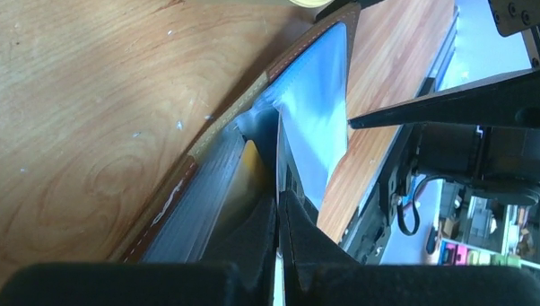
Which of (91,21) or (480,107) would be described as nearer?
(91,21)

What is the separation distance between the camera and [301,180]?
0.589ft

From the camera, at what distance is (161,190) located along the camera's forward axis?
12.0 cm

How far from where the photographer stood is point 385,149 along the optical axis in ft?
1.14

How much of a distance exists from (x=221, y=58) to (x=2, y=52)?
68 millimetres

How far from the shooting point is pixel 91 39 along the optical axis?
9.2 centimetres

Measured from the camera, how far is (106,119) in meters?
0.10

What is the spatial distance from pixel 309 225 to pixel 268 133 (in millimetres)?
53

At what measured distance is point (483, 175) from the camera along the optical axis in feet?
1.17

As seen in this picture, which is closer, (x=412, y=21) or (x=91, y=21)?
(x=91, y=21)

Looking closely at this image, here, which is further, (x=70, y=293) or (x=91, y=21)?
(x=91, y=21)

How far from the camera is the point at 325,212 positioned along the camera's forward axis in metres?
0.25

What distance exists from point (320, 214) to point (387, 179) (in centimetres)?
13.3

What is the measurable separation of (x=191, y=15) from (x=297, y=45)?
0.05m

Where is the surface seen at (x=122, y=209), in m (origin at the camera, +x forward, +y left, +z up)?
(0.109, 0.041, -0.016)

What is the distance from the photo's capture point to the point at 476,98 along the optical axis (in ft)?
0.45

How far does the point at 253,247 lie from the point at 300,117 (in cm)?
9.1

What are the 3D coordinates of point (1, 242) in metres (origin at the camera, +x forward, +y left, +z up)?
(0.083, 0.057, -0.019)

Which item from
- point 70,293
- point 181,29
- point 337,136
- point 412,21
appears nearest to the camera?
point 70,293

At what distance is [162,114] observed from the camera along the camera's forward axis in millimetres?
115

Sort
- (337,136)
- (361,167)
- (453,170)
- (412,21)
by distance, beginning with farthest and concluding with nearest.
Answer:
(453,170)
(412,21)
(361,167)
(337,136)

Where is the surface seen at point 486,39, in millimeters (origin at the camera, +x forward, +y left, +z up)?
(614, -354, 186)
